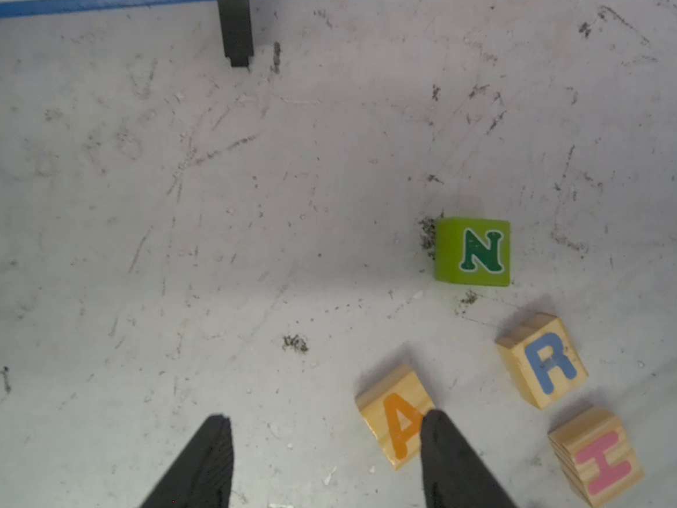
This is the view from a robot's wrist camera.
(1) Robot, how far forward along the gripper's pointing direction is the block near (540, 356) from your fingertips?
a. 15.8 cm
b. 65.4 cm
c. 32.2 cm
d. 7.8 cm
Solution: d. 7.8 cm
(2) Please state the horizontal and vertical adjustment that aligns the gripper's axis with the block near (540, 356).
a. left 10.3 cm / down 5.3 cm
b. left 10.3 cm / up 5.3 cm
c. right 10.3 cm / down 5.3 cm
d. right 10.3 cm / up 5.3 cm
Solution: c. right 10.3 cm / down 5.3 cm
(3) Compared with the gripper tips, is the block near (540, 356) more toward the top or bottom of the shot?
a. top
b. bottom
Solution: a. top
